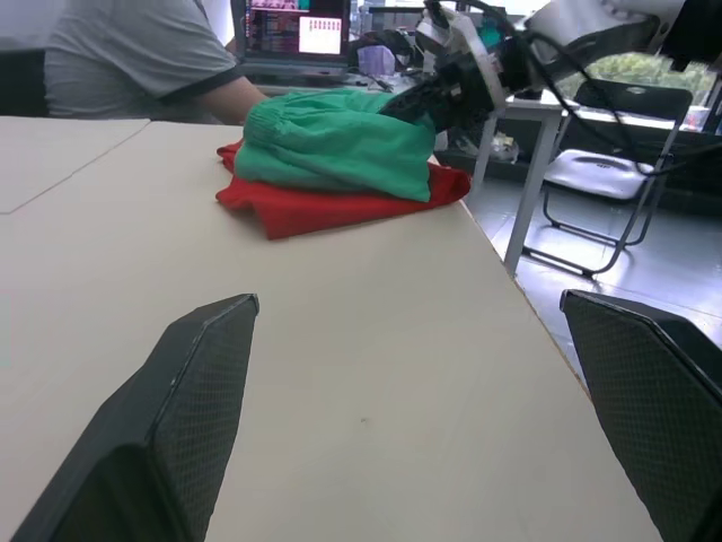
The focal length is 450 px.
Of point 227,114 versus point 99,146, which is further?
point 227,114

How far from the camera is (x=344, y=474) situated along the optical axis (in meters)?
0.170

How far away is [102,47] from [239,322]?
0.960 meters

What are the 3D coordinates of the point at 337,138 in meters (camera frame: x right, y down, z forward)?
(-0.020, -0.119, 0.396)

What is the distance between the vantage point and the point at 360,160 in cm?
40.6

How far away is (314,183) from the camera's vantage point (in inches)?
15.99

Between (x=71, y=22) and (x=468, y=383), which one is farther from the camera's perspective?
(x=71, y=22)

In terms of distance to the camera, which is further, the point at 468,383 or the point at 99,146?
the point at 99,146

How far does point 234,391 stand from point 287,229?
0.276 m

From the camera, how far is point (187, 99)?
890 millimetres

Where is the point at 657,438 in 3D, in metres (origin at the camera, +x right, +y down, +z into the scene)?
(0.047, 0.026, 0.069)

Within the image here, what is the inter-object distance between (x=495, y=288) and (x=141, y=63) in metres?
0.834

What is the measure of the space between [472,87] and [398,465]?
1.074ft

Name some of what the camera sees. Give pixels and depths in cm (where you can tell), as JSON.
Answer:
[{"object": "seated person", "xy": [134, 57], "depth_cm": 82.9}, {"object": "chair", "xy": [609, 169]}]

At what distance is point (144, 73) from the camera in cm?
84.0

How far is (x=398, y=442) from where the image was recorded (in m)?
0.186

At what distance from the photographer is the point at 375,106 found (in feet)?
1.480

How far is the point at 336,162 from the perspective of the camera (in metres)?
0.405
